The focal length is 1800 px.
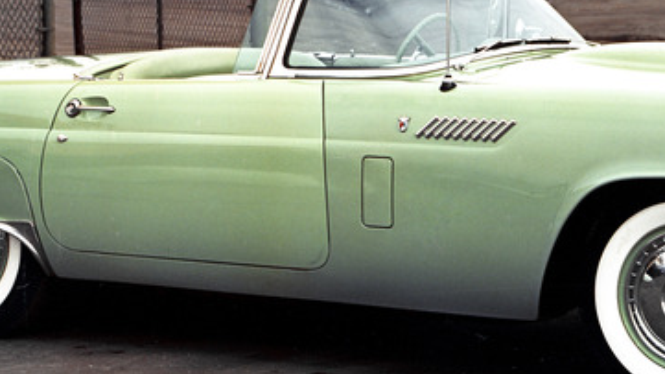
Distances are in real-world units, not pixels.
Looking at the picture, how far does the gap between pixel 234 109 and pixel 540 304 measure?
1196 millimetres

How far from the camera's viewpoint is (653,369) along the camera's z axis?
5189 mm

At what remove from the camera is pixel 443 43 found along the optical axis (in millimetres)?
5848

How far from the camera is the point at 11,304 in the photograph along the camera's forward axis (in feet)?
20.8

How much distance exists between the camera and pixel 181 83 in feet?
19.7

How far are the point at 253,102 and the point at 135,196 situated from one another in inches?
20.3

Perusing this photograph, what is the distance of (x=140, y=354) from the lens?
241 inches

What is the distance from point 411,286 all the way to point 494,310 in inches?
10.8

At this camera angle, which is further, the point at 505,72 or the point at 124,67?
the point at 124,67

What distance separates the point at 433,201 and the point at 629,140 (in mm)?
654

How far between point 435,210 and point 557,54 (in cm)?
87

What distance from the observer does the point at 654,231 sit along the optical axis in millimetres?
5170

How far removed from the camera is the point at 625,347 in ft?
17.1

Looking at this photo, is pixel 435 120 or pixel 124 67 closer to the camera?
pixel 435 120

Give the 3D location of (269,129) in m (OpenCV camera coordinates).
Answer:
(-0.20, -0.18, 5.74)

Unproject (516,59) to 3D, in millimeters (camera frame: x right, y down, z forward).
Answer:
(603, -416, 5871)

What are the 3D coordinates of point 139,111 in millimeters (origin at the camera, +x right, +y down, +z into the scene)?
(-642, -251, 6014)

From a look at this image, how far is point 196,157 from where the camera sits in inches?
230

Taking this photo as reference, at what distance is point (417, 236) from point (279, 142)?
56 cm

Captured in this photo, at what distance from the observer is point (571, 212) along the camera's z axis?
5.23 metres
